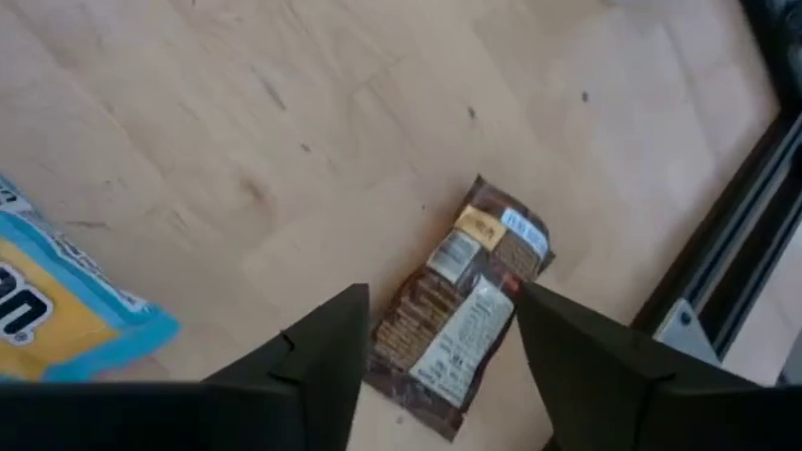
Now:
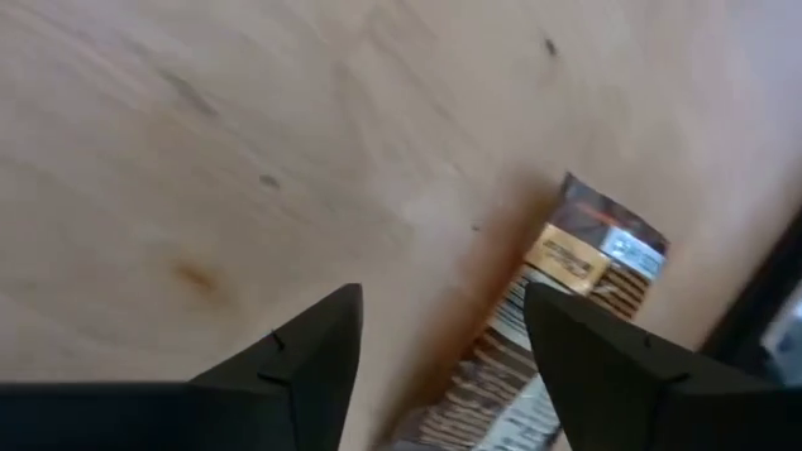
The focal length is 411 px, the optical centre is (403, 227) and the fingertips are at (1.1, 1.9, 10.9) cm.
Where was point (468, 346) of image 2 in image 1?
[413, 277]
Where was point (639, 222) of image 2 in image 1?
[524, 207]
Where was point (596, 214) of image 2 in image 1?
[497, 200]
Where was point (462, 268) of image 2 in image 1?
[414, 232]
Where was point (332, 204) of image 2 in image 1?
[338, 169]
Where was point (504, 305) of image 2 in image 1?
[439, 252]
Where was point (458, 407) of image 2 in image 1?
[405, 322]
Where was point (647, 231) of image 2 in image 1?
[529, 213]
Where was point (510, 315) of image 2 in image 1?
[443, 258]
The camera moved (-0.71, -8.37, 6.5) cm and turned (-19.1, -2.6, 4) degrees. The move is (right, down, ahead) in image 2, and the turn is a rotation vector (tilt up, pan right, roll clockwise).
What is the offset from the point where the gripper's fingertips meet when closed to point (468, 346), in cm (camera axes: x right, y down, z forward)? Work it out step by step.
In image 1: (413, 277)
Lens distortion: small
With the camera's turn undone = (413, 277) rotated by (19.1, 2.6, -4) degrees = (431, 137)
Disparity in y = 137 − 346 = -209 px
Pixels from centre = 137 − 227 = -90 px
Depth = (focal length × move down − pixels from centre × move ahead) / disparity = (411 × (-8.37) − (-90) × 6.5) / (-209) = (-3440.07 − (-585)) / (-209) = -2855.07 / (-209) = 13.7 cm
Right of the camera = (x − centre x) × depth / focal length = (468 − 403) × 13.7 / 411 = 2.2 cm
Down from the camera = (y − centre y) × depth / focal length = (346 − 227) × 13.7 / 411 = 4.0 cm
From the fingertips = (right, down, depth) − fingertips = (2.2, 4.0, 13.7) − (1.1, 1.9, 10.9) = (1.1, 2.1, 2.8) cm
Between the fingers? no
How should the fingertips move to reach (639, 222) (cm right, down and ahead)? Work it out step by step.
In image 1: (524, 207)
Lens distortion: small
With the camera's turn undone = (524, 207) rotated by (19.1, 2.6, -4) degrees = (548, 50)
Disparity in y = 50 − 222 = -172 px
Pixels from centre = 50 − 227 = -177 px
Depth = (focal length × move down − pixels from centre × move ahead) / disparity = (411 × (-8.37) − (-177) × 6.5) / (-172) = (-3440.07 − (-1150.5)) / (-172) = -2289.57 / (-172) = 13.3 cm
Right of the camera = (x − centre x) × depth / focal length = (639 − 403) × 13.3 / 411 = 7.6 cm
Down from the camera = (y − centre y) × depth / focal length = (222 − 227) × 13.3 / 411 = -0.2 cm
From the fingertips = (right, down, depth) − fingertips = (7.6, -0.2, 13.3) − (1.1, 1.9, 10.9) = (6.5, -2.1, 2.4) cm
Between the fingers? no
